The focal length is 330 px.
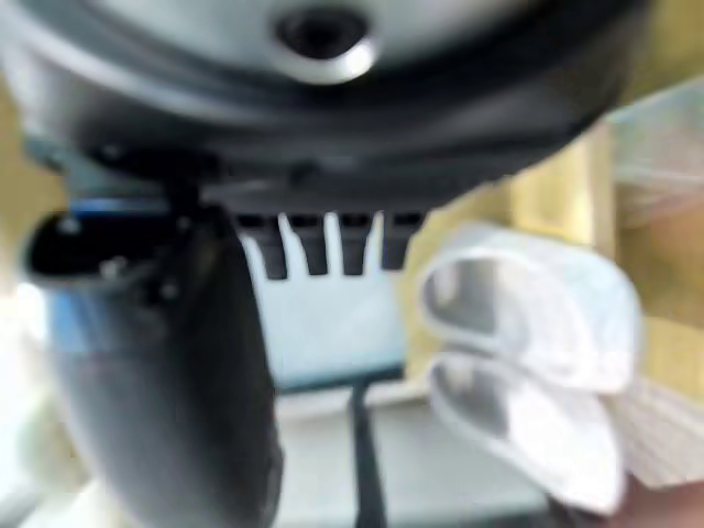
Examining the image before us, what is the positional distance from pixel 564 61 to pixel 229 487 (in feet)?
0.336

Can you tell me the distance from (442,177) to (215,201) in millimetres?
45

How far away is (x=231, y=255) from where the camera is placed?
72 mm

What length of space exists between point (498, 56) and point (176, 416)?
3.11 inches

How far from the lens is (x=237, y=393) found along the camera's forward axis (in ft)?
0.247

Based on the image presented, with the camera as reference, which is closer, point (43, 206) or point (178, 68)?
point (178, 68)

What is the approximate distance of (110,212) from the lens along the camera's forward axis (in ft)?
0.197

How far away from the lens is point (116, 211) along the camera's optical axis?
2.37 inches

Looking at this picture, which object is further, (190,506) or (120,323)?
(190,506)

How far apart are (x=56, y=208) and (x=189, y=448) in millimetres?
240

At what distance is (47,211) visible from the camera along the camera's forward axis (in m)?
0.217

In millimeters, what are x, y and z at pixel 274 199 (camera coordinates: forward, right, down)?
(69, -16, -16)

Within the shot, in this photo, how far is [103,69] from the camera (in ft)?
0.134

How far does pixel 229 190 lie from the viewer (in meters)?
0.065

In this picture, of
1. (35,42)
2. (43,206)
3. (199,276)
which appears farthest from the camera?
(43,206)

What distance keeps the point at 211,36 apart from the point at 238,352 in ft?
0.190

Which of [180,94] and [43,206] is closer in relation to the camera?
[180,94]

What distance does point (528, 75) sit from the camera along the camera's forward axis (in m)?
0.046

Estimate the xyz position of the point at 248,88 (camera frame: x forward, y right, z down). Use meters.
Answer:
(0.045, -0.014, -0.025)

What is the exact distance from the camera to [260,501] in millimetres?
88

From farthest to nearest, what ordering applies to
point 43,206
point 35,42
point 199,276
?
point 43,206
point 199,276
point 35,42

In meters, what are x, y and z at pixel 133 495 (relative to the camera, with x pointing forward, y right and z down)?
(0.068, -0.044, 0.045)

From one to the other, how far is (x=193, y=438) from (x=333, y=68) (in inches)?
2.77
